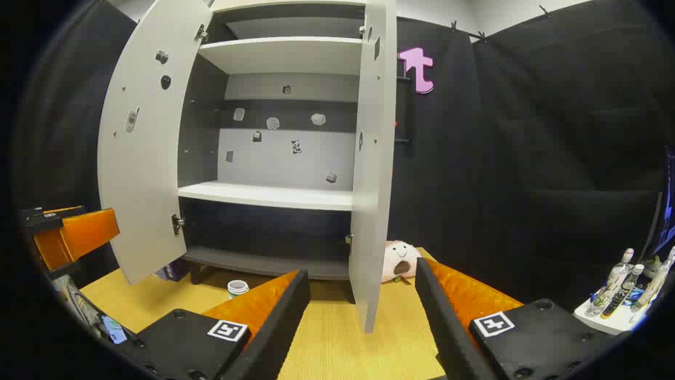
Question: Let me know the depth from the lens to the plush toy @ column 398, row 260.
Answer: About 752 millimeters.

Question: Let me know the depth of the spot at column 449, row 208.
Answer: About 1068 millimeters.

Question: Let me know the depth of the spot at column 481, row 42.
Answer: About 929 millimeters.

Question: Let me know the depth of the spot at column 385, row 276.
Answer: About 744 millimeters.

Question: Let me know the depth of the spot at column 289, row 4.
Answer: About 490 millimeters.

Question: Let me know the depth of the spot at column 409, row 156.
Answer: About 1029 millimeters.

